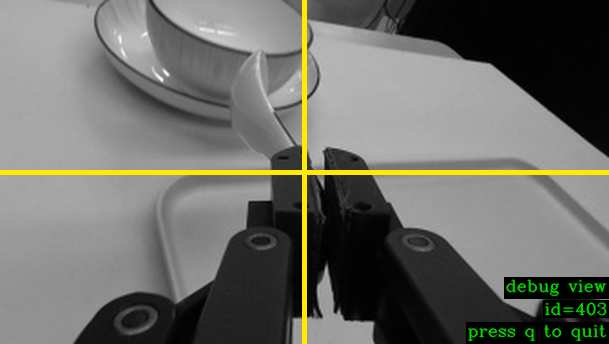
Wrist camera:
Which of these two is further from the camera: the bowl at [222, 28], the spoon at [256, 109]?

The bowl is further.

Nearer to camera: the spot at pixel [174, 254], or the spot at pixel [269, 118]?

The spot at pixel [269, 118] is closer to the camera.

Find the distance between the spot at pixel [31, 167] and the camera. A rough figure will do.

Estimated at 202 mm.

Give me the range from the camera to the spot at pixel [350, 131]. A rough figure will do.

It's roughly 348 mm from the lens.

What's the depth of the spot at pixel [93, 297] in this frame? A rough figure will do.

Approximately 168 mm.

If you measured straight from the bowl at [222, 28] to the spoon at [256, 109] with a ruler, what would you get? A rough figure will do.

It's about 182 mm.

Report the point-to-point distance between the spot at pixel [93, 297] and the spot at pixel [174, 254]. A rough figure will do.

The distance is about 42 mm.

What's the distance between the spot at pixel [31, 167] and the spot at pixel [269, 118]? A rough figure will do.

145 mm

